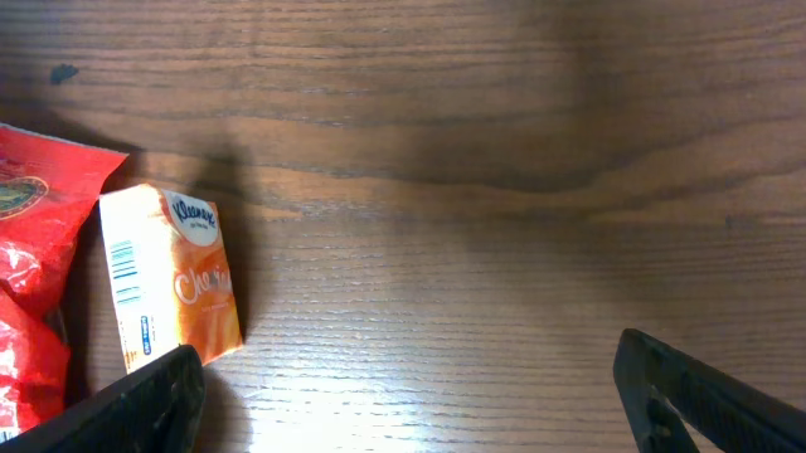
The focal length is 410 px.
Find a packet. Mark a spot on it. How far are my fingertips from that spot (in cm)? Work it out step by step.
Where the fingertips would meet: at (398, 374), depth ≈ 9.5 cm
Packet: at (164, 243), depth ≈ 15.5 cm
Ahead = object depth − fingertip depth = 15.5 − 9.5 = 6.0 cm
Right of the fingertips ≈ -8.9 cm
Down from the fingertips ≈ -2.8 cm
Total distance = √(ahead² + right² + down²) = √(6.0² + (-8.9)² + (-2.8)²) = 11.1 cm
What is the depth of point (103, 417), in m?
0.061
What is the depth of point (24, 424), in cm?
17.6
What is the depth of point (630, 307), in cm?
18.8
